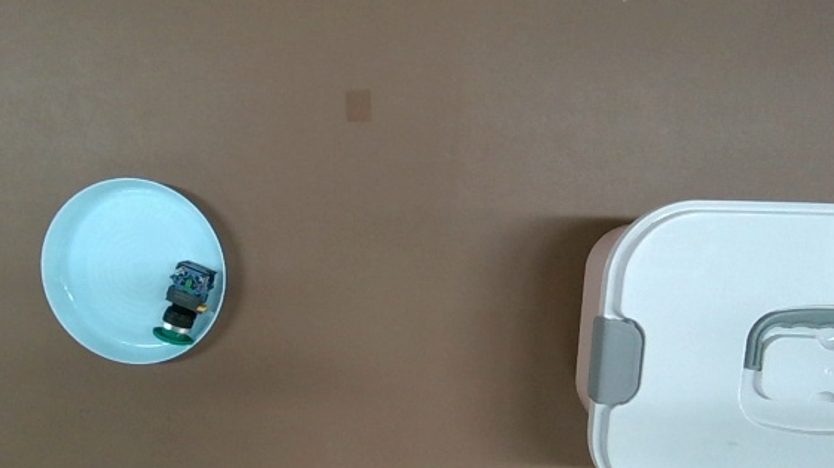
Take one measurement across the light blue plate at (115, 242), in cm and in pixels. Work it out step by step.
Physical span ≈ 18.4 cm
Edge pixels: (133, 179), (133, 363)
Apparent span = 363 − 179 = 184 px
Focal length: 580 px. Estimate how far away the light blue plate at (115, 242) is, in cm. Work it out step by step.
Depth = focal length × physical span / apparent span = 580 × 18.4 / 184 = 58.0 cm
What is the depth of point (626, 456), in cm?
43.3
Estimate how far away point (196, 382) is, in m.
0.598
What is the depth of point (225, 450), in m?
0.608
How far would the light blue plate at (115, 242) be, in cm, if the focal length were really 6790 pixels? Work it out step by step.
Depth = focal length × physical span / apparent span = 6790 × 18.4 / 184 = 679.0 cm
